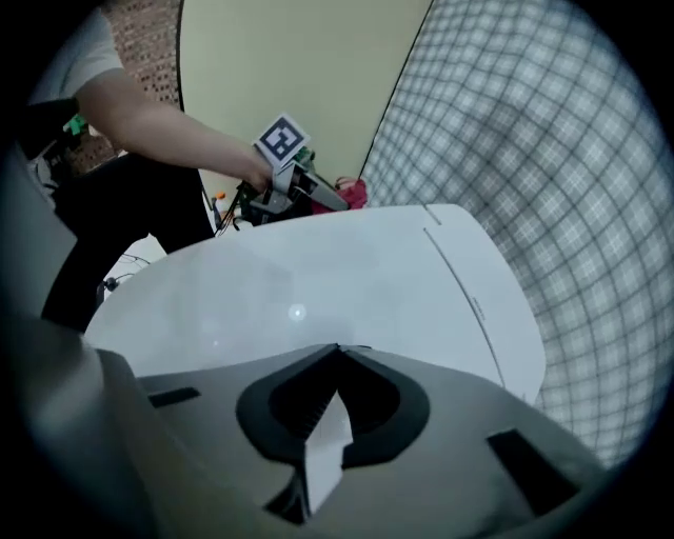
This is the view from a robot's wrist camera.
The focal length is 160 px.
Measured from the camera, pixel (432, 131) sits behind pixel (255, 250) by 249 mm.
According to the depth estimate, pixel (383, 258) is 166 mm from the camera.
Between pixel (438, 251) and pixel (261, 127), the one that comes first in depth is pixel (438, 251).
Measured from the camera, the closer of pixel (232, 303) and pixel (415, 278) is pixel (232, 303).
